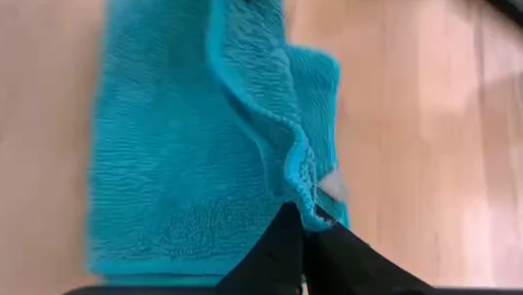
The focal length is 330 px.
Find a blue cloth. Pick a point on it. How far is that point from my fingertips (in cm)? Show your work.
Where the fingertips would meet: at (296, 225), depth ≈ 10.9 cm
Blue cloth: at (213, 139), depth ≈ 18.4 cm
Ahead = object depth − fingertip depth = 18.4 − 10.9 = 7.5 cm
Right of the fingertips ≈ -3.9 cm
Down from the fingertips ≈ -3.6 cm
Distance = √(ahead² + right² + down²) = √(7.5² + (-3.9)² + (-3.6)²) = 9.2 cm
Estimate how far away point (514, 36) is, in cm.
47.0
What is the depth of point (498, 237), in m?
0.327
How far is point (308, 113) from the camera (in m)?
0.229
